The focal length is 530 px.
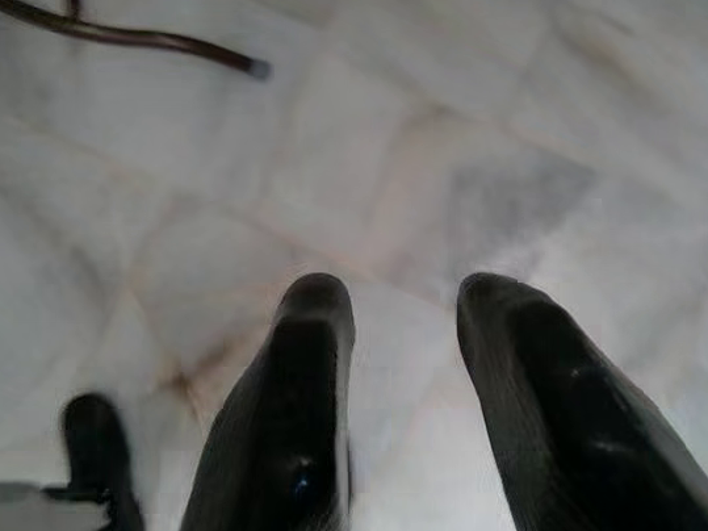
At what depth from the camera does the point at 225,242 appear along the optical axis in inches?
26.61

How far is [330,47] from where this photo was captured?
0.78 meters

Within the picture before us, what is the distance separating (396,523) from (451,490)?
0.07m

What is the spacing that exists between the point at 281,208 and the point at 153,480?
1.203ft

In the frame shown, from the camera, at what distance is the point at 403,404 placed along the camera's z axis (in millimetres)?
638

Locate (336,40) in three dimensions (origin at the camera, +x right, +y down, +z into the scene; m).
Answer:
(-0.026, -0.338, 0.785)

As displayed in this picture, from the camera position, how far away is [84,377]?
0.66 metres

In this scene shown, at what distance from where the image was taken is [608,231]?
66.1 cm

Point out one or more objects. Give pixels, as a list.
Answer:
- pale marble floor [558, 117]

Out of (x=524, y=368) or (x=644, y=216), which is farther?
(x=644, y=216)

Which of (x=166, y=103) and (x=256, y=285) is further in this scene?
(x=166, y=103)

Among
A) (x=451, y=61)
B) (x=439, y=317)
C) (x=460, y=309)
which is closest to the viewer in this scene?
(x=460, y=309)

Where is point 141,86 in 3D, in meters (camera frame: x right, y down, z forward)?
(-0.323, -0.272, 0.792)

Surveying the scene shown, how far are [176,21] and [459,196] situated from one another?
20.68 inches

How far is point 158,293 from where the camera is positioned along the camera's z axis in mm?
669

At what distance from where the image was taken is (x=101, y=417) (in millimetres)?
551

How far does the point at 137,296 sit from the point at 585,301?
56.0cm

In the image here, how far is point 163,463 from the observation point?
0.64 m
